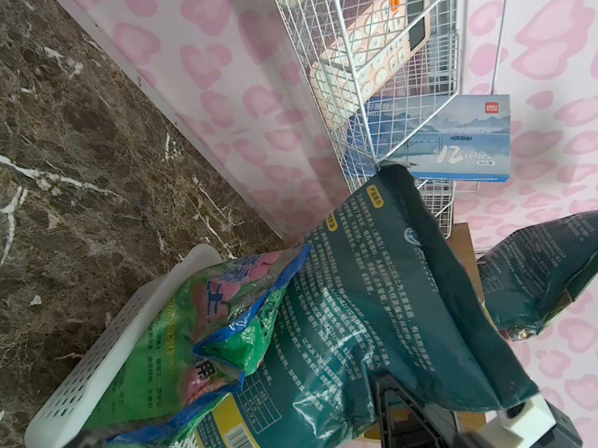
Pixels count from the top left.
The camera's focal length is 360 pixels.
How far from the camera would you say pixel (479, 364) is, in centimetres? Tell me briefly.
The camera sees pixel (479, 364) at a depth of 24.2 cm.
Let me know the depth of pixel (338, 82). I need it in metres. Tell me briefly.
From the lens, pixel (338, 82) is about 0.353 m away.
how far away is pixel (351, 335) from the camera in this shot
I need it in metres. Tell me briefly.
The distance from the camera to pixel (351, 335) is 0.292 m.
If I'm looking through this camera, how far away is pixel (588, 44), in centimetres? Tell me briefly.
Pixel (588, 44) has a depth from the camera of 47.4 cm.
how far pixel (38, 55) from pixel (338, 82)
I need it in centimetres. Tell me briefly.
The distance from pixel (38, 55) to pixel (338, 82) is 30.1 cm.
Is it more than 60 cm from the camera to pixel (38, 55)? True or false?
False.
